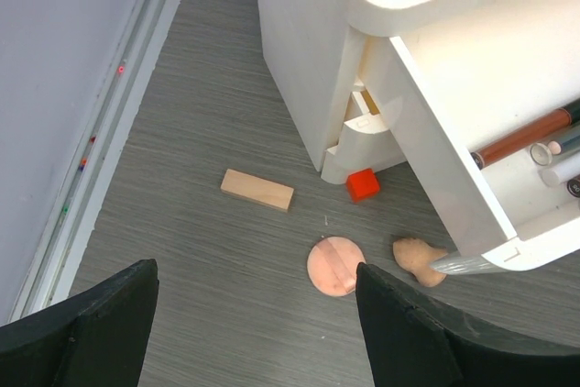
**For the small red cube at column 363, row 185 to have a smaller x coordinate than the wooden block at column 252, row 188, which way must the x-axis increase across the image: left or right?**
Left

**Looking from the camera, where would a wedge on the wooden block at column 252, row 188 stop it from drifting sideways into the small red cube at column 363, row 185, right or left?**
Right

